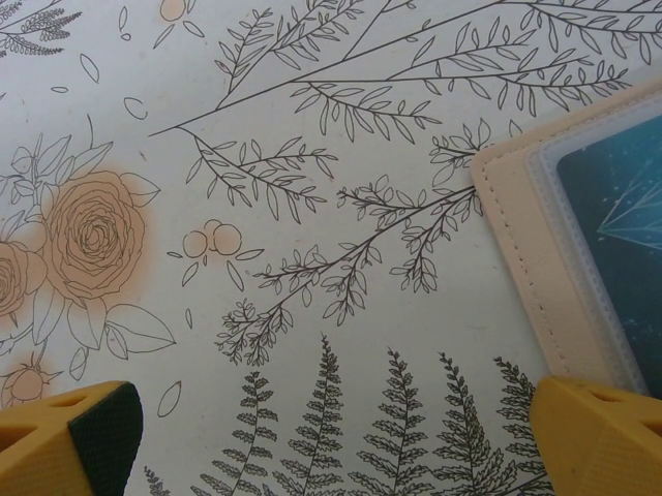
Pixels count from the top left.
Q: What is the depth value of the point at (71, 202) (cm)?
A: 13.4 centimetres
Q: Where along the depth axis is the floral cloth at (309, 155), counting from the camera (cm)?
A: 11.4 centimetres
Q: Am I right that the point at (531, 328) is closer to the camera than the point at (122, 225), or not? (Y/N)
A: Y
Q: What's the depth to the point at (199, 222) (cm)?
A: 12.1 centimetres
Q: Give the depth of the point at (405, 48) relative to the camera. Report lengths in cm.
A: 10.9 centimetres
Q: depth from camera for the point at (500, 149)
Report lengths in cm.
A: 10.1 centimetres
